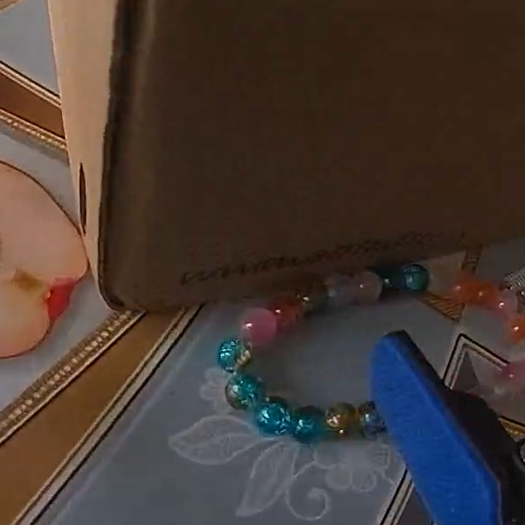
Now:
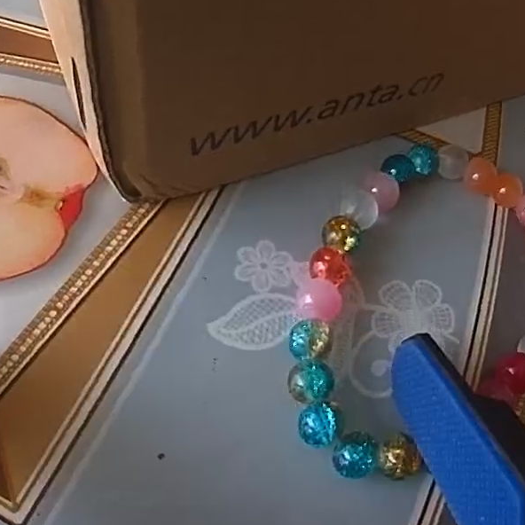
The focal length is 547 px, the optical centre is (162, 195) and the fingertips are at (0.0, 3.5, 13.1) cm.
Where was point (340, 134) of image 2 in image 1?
[321, 271]
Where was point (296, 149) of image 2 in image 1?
[277, 281]
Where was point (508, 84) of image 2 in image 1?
[495, 232]
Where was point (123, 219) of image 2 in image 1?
[105, 322]
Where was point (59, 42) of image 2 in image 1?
[71, 129]
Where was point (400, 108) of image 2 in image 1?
[383, 254]
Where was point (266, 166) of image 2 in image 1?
[246, 292]
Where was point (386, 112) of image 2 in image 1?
[368, 257]
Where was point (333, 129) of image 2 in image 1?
[315, 268]
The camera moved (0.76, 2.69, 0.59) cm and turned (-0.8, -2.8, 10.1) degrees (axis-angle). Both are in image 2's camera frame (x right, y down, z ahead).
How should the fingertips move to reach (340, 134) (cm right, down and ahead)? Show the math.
Match in image 1: (321, 271)
Lens distortion: small
With the camera's turn undone = (321, 271) rotated by (0.8, 2.8, -10.1) degrees = (360, 233)
Parallax in y = 233 - 134 = 99 px
Pixels from centre = 233 - 195 = 38 px
Depth = (focal length * move down - pixels from centre * move ahead) / parallax = (547 * 2.69 - 38 * 0.59) / 99 = (1471.43 - 22.42) / 99 = 1449.01 / 99 = 14.6 cm
Right of the camera: about 5.0 cm
Down from the camera: about -1.7 cm
Offset = (right, down, depth) - fingertips = (5.0, -1.7, 14.6) - (0.0, 3.5, 13.1) = (5.0, -5.2, 1.5) cm
Between the fingers? no
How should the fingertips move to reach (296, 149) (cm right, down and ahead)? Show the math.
Match in image 1: (277, 281)
Lens distortion: small
With the camera's turn undone = (277, 281) rotated by (0.8, 2.8, -10.1) degrees = (318, 250)
Parallax in y = 250 - 149 = 101 px
Pixels from centre = 250 - 195 = 55 px
Depth = (focal length * move down - pixels from centre * move ahead) / parallax = (547 * 2.69 - 55 * 0.59) / 101 = (1471.43 - 32.45) / 101 = 1438.98 / 101 = 14.2 cm
Right of the camera = (x - centre x) * depth / focal length = (296 - 162) * 14.2 / 547 = 3.5 cm
Down from the camera = (y - centre y) * depth / focal length = (149 - 195) * 14.2 / 547 = -1.2 cm
Offset = (right, down, depth) - fingertips = (3.5, -1.2, 14.2) - (0.0, 3.5, 13.1) = (3.5, -4.7, 1.1) cm
Between the fingers? no
